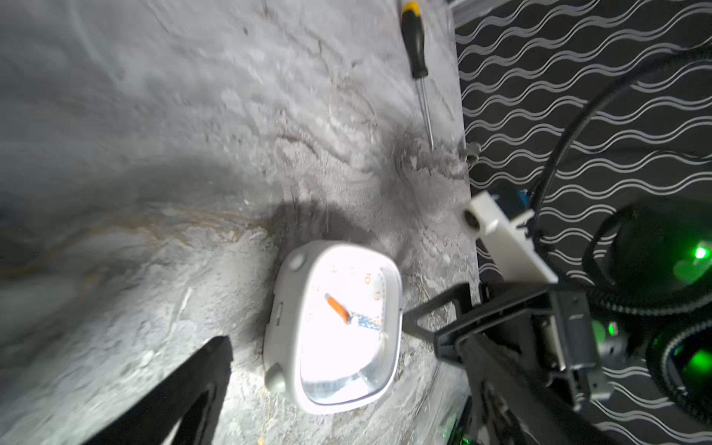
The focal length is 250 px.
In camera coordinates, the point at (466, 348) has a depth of 98 millimeters.
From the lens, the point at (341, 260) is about 165 millimeters away.
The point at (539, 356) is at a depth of 171 millimeters.
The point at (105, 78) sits 105 millimeters from the camera.
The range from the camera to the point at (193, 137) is 130 millimeters.
